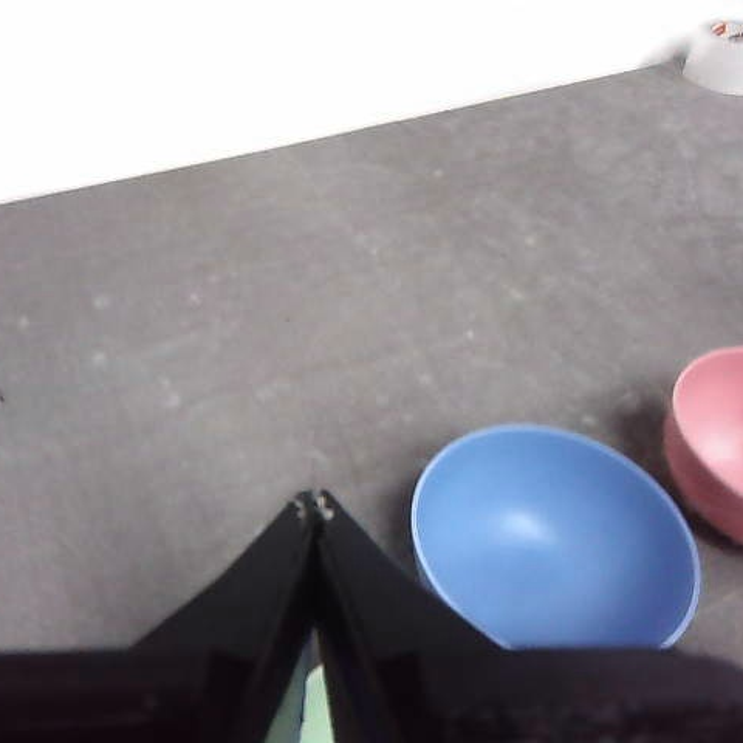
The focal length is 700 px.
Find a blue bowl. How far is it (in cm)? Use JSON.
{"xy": [554, 545], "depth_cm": 44.5}
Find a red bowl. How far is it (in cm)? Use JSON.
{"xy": [729, 437], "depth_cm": 51.3}
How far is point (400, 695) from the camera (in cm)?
6.3
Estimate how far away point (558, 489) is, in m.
0.448
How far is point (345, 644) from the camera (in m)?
0.090
